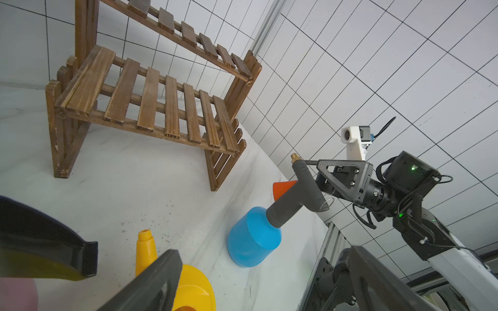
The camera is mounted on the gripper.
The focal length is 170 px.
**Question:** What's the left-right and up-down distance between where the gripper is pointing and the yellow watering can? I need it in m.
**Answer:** Left: 0.071 metres, down: 0.138 metres.

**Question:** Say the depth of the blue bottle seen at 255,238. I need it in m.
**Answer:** About 0.335 metres.

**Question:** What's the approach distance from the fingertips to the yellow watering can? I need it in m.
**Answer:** About 0.046 metres.

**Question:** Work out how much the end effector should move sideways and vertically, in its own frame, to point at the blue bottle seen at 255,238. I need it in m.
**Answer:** Left: 0.002 metres, down: 0.195 metres.

